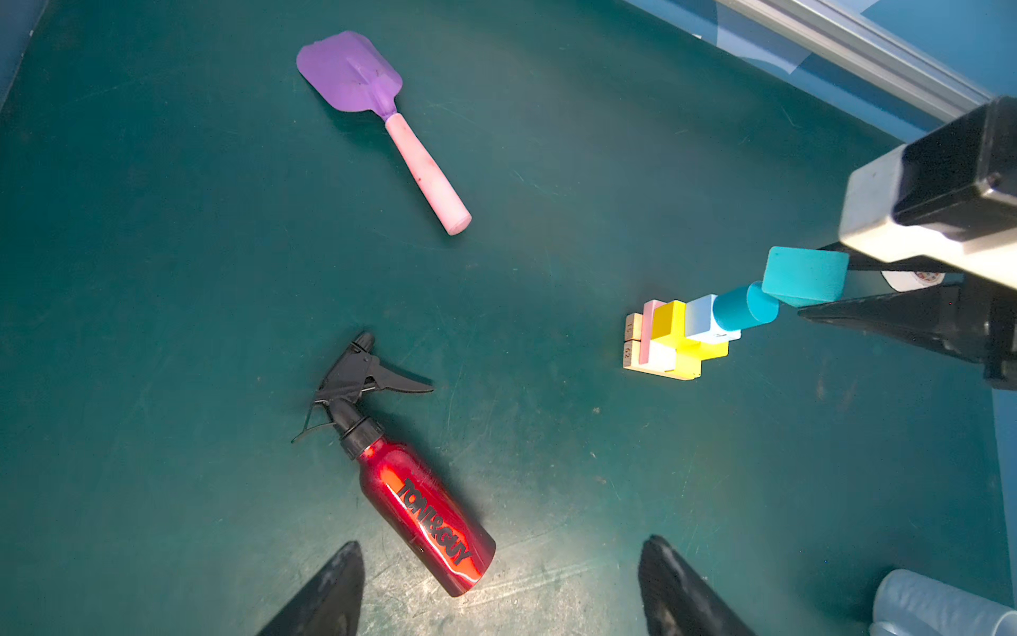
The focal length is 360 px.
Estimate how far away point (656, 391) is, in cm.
36.7
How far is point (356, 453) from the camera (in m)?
0.256
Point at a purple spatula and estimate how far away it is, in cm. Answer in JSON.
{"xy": [344, 67], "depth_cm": 30.6}
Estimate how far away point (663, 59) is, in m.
0.431
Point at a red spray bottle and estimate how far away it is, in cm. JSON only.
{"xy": [450, 541], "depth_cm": 25.1}
